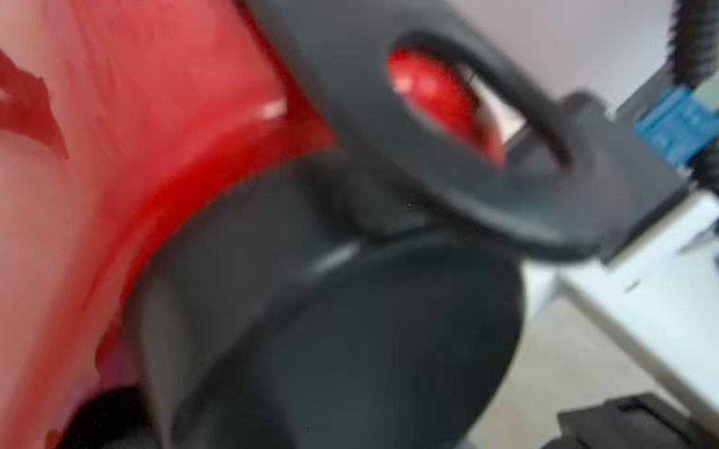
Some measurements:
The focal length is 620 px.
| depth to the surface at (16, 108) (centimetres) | 12.2 |
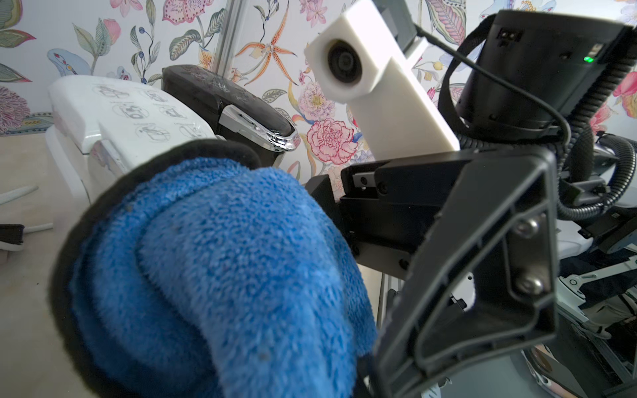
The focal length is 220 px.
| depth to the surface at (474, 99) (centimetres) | 14.8 |
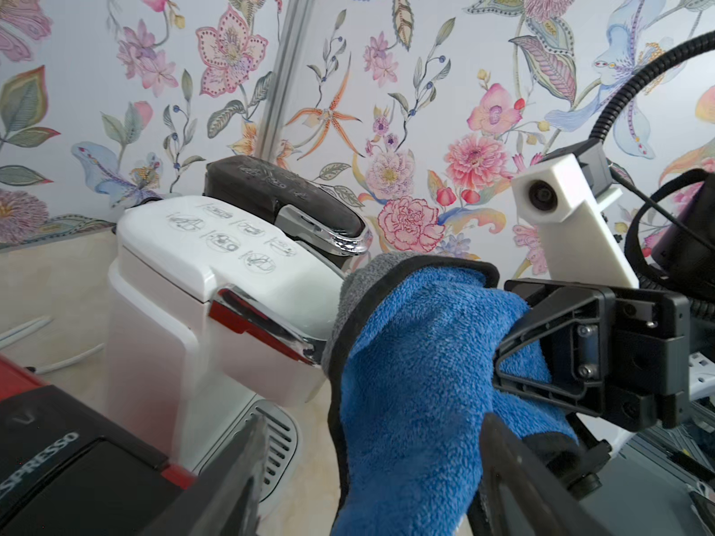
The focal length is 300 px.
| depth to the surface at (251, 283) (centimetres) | 20.6 |
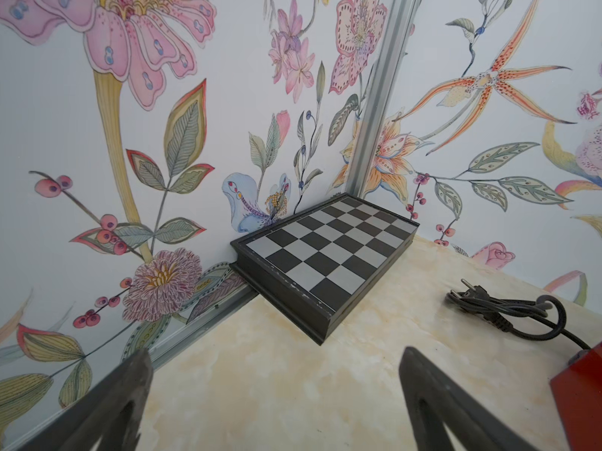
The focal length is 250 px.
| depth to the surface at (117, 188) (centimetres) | 19.4 |
